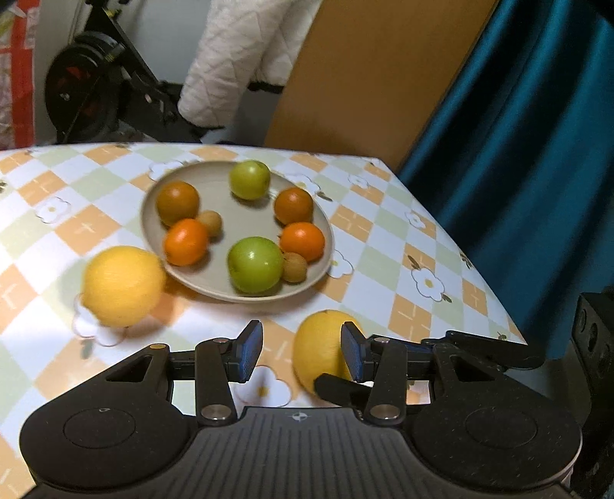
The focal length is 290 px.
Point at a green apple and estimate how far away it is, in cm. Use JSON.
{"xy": [254, 260], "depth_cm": 22.1}
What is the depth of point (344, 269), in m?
0.312
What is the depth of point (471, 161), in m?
0.491
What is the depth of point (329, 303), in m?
0.273
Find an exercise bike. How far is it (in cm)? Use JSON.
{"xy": [99, 83], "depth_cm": 71.0}
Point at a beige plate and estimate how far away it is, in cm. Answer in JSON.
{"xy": [244, 219], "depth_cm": 30.0}
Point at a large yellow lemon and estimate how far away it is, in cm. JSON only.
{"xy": [124, 279], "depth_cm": 16.0}
